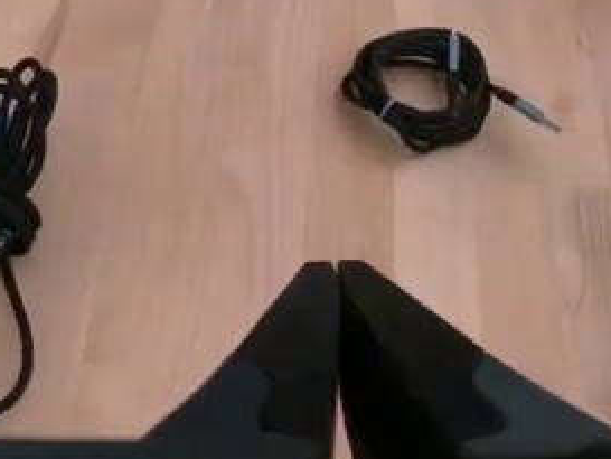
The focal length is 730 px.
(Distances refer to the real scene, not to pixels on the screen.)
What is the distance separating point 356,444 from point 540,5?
0.452 meters

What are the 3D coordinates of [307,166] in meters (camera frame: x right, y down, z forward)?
(0.000, -0.033, 0.373)

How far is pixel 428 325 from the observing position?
0.084 metres

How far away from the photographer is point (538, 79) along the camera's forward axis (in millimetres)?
451

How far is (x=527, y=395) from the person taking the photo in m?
0.068

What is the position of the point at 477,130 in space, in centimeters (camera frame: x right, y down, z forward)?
(9.5, -5.5, 40.7)

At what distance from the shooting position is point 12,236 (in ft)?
0.949

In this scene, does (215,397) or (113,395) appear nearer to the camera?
(215,397)

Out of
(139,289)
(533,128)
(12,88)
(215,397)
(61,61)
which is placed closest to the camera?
(215,397)

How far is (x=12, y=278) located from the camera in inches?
11.65

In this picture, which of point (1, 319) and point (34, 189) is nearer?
point (1, 319)

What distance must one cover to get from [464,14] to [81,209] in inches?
10.66

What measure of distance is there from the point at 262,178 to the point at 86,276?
10.0cm

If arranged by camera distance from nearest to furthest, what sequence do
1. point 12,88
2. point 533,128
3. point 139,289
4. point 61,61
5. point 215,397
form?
point 215,397 < point 12,88 < point 139,289 < point 61,61 < point 533,128

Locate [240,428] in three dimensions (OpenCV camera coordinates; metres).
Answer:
(-0.005, 0.016, 0.060)

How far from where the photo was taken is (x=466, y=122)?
15.70 inches

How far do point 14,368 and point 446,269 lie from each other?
0.209m

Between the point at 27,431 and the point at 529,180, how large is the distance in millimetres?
289

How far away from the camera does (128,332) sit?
31.1cm

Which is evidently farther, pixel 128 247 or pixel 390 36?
pixel 390 36

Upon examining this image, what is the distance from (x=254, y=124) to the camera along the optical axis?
14.67 inches

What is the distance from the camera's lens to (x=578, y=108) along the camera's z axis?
1.482 feet

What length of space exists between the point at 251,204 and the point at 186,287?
0.054 meters
